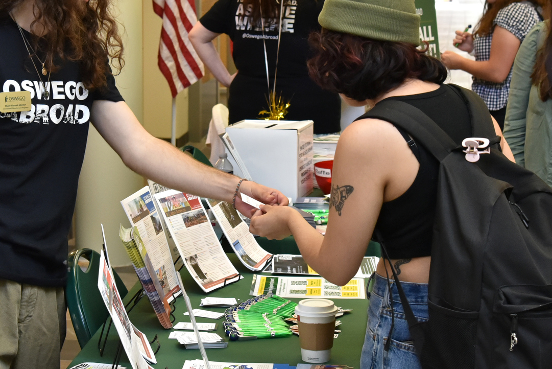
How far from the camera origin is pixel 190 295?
2626 millimetres

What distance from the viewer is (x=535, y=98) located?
9.68ft

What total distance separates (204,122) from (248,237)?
6.67 meters

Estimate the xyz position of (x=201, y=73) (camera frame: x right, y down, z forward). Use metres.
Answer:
(-0.48, -0.71, 5.61)

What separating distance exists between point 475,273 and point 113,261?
3.93 metres

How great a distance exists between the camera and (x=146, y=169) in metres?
2.29

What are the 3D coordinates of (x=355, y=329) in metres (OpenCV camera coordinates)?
(0.20, 0.37, 2.30)

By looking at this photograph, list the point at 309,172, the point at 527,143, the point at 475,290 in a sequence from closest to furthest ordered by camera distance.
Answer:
the point at 475,290, the point at 527,143, the point at 309,172

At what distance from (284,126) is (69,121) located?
1.46 meters

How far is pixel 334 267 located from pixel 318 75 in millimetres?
387

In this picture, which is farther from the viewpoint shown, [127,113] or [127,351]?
[127,113]

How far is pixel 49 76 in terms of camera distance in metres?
1.99

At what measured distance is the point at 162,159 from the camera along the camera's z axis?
7.50ft

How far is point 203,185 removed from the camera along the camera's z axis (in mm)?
2309

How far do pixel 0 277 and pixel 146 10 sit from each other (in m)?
6.75

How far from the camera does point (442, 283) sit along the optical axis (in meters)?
1.61

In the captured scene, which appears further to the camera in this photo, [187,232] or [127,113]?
[187,232]

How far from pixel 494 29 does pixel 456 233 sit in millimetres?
3340

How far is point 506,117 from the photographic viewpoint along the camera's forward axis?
317 centimetres

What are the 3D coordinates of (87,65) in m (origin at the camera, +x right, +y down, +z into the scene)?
(-0.45, -0.28, 2.08)

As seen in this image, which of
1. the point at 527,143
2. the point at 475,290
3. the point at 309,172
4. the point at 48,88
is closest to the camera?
the point at 475,290

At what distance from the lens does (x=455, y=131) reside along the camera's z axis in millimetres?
1696
